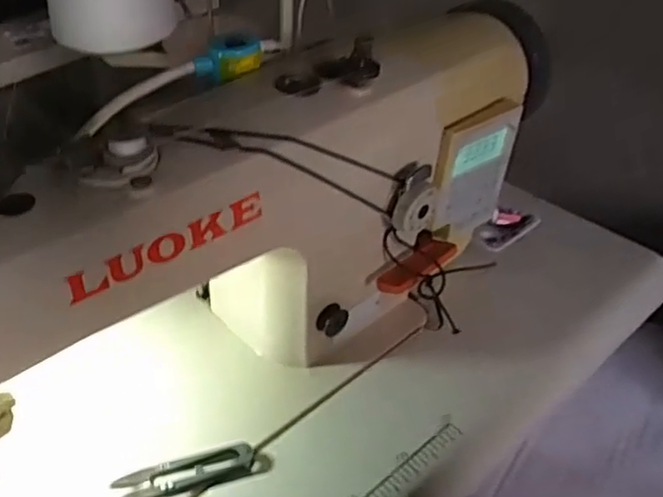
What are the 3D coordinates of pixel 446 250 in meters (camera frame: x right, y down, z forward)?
(0.088, 0.001, 0.535)

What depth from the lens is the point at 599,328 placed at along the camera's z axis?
67.2cm

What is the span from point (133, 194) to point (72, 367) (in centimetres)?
23.0

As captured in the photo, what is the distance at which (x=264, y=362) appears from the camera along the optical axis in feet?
1.749

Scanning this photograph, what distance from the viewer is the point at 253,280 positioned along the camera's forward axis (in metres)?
0.506

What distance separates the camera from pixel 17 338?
0.307 meters

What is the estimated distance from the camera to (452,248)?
0.540 meters

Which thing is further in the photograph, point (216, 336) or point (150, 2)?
point (150, 2)

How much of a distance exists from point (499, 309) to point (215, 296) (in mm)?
302

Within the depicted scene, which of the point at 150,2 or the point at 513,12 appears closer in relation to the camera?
the point at 513,12

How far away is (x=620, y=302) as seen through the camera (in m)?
0.665

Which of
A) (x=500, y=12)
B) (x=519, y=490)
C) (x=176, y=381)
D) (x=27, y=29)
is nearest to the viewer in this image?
(x=176, y=381)

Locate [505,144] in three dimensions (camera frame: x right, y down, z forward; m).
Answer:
(0.135, -0.083, 0.546)

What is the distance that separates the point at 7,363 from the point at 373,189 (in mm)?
277

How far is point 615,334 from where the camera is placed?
671 millimetres

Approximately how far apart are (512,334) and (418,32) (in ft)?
1.032

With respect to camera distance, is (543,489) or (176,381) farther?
(543,489)

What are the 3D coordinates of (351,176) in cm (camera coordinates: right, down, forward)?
(1.2, -5.2, 46.9)

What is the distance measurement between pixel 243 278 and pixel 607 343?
0.371 m

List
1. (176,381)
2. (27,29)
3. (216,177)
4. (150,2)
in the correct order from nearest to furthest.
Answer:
(216,177)
(176,381)
(150,2)
(27,29)

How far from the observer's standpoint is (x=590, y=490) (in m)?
0.675

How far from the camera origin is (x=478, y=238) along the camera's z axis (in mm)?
664

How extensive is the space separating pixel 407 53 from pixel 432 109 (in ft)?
0.208
